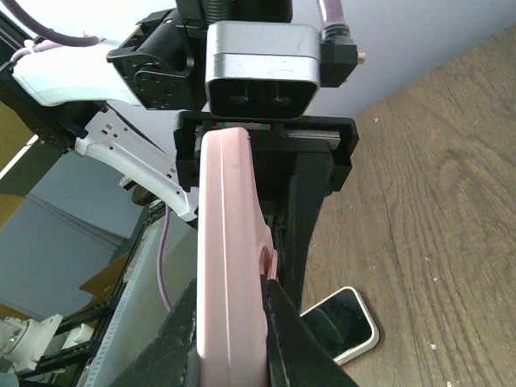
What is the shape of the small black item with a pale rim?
Rectangle with rounded corners
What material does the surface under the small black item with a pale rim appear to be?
Wood
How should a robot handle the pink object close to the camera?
Hold it with a gentle but steady grip so it is neither dropped nor squashed.
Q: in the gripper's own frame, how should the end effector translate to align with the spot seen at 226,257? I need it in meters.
Jog 0.003 m left and 0.028 m up.
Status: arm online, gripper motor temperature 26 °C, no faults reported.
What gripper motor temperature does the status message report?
26 °C
